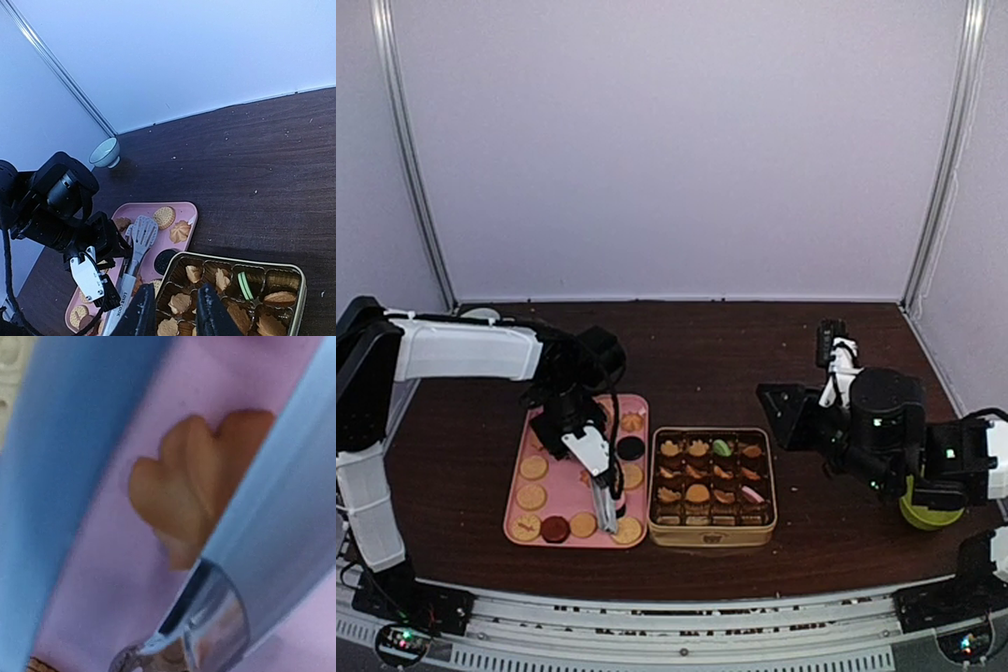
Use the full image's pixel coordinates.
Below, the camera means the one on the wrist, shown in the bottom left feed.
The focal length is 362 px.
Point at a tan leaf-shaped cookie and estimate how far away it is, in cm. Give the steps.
Position in the image: (189, 484)
Endpoints: (157, 455), (231, 496)
Apparent span = sqrt((231 - 157)**2 + (496 - 455)**2) = 85 px
True span ~ 1.7 cm
Depth = focal length * true span / apparent span = 362 * 1.7 / 85 = 7.2 cm
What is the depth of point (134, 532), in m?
0.086
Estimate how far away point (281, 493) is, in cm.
6.7
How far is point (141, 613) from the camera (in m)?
0.104
